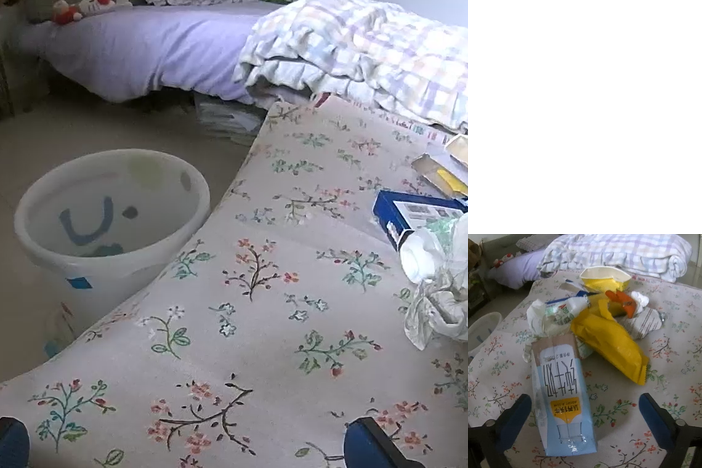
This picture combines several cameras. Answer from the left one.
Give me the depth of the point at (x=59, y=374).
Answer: The point at (x=59, y=374) is at a depth of 195 mm.
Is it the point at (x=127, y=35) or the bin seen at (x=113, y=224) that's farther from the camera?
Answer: Of the point at (x=127, y=35) and the bin seen at (x=113, y=224), the one sitting further away is the point at (x=127, y=35).
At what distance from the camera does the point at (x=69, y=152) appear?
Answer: The point at (x=69, y=152) sits 1135 mm from the camera.
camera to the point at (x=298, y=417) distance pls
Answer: The distance from the camera to the point at (x=298, y=417) is 182 mm.
